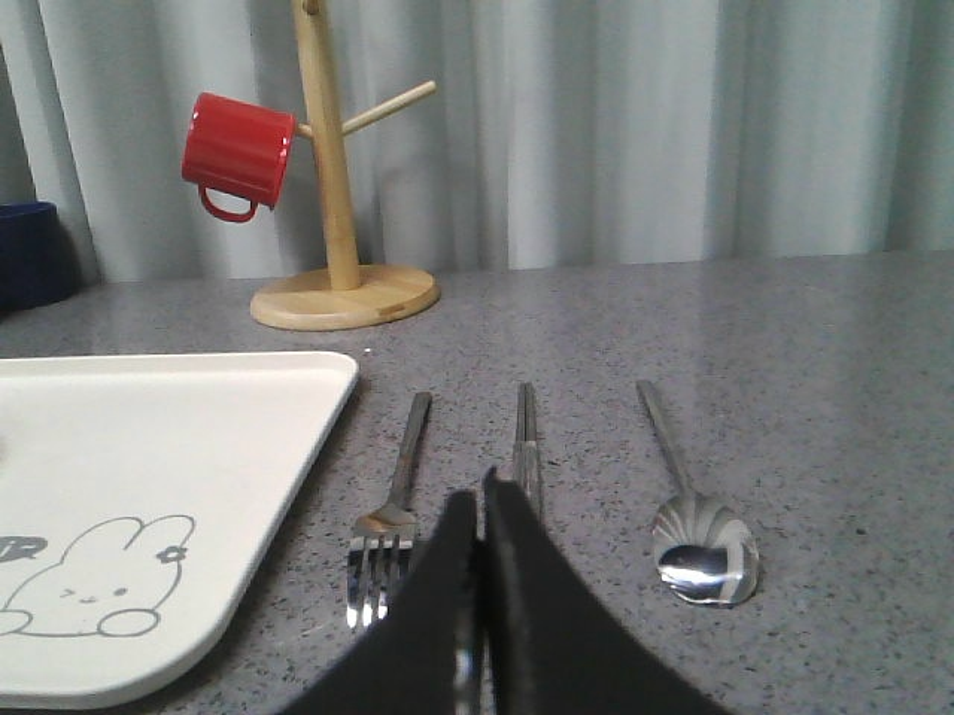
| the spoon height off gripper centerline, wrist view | 9 centimetres down |
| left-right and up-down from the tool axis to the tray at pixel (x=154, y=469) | 16 centimetres left / 11 centimetres down |
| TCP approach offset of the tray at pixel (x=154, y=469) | 21 centimetres |
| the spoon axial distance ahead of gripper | 12 centimetres |
